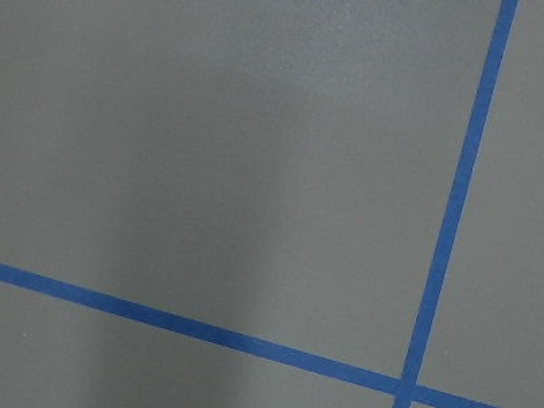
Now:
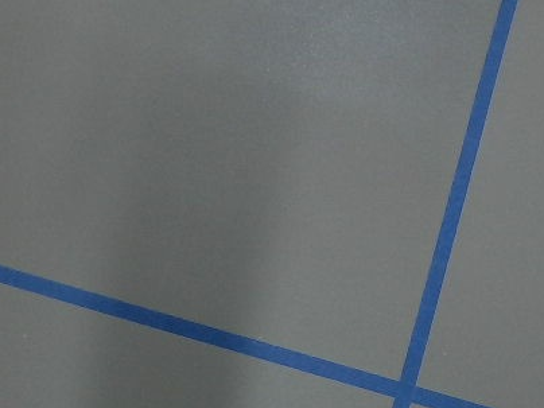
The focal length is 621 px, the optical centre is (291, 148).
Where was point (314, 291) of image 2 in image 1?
[314, 289]
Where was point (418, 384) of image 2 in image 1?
[418, 382]
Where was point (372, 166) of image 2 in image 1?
[372, 163]
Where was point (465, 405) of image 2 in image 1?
[466, 404]
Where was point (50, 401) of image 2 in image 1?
[50, 400]
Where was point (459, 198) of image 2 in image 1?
[460, 196]
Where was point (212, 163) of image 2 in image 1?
[212, 161]
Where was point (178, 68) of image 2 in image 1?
[178, 65]
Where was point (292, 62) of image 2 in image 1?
[293, 59]
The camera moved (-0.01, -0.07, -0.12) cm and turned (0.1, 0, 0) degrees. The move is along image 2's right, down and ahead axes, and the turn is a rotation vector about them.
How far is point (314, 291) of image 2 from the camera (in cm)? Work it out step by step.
Match in image 1: (314, 289)
Lens distortion: small
Corrected for the turn = (314, 289) rotated by (-0.1, 0, 0) degrees = (314, 290)
Shift in y = 290 - 291 = -1 px, too small to triangulate
Depth by eye ≈ 38.6 cm
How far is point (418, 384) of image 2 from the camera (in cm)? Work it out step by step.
Match in image 1: (418, 382)
Lens distortion: small
Corrected for the turn = (418, 382) rotated by (-0.1, 0, 0) degrees = (418, 383)
Shift in y = 383 - 384 = -1 px, too small to triangulate
Depth by eye ≈ 38.2 cm
